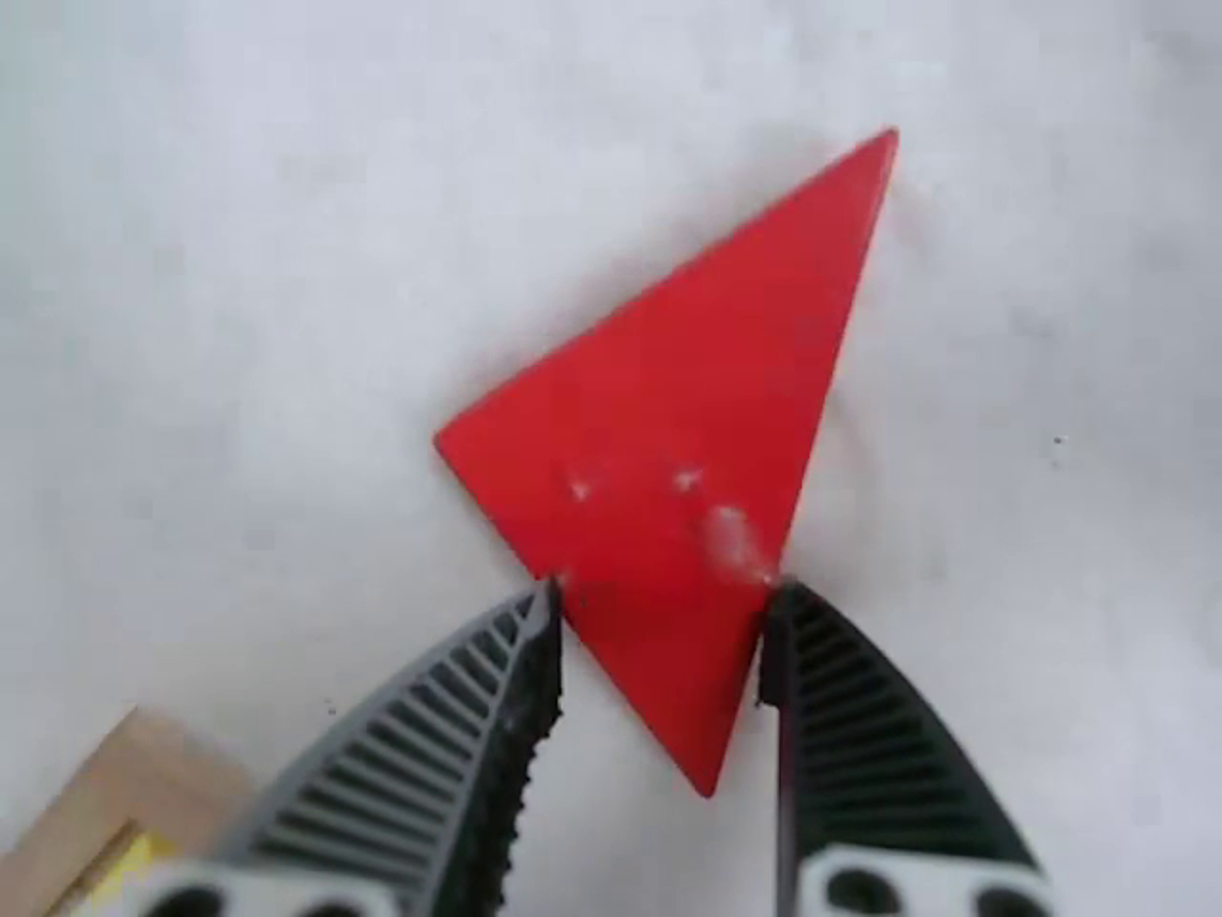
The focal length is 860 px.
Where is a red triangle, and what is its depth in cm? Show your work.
Pixel: (638, 463)
Edge pixels: (510, 380), (804, 463)
Size in pixels = √((804 − 510)² + (463 − 380)²) = 305 px
Actual size ≈ 3.9 cm
Distance from the camera = focal length × actual size ÷ size in pixels = 860 × 3.9 ÷ 305 = 11.0 cm
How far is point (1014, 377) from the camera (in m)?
0.112
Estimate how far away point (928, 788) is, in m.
0.087
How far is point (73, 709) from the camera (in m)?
0.127
